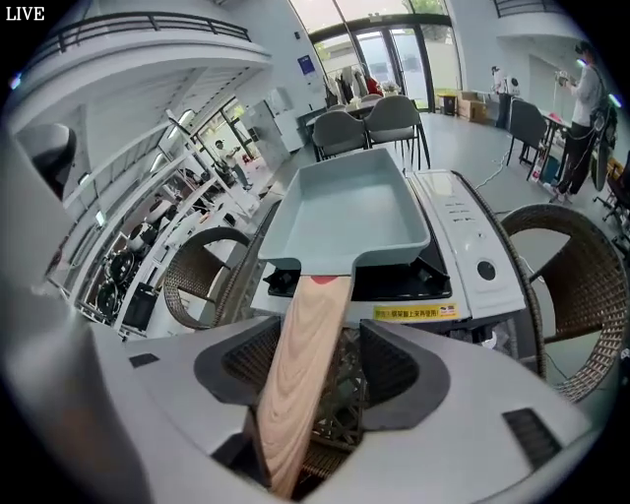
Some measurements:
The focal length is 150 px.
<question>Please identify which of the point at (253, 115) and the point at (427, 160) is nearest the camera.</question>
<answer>point at (427, 160)</answer>
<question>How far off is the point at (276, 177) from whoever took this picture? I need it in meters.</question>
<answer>2.81</answer>
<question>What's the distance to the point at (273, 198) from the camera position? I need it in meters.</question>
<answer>2.12</answer>
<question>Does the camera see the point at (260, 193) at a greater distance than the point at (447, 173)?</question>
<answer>Yes</answer>
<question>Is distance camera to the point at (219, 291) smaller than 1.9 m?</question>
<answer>Yes</answer>
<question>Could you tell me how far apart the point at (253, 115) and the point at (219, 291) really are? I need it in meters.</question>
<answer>4.37</answer>
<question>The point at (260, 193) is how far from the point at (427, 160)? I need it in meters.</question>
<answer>2.81</answer>
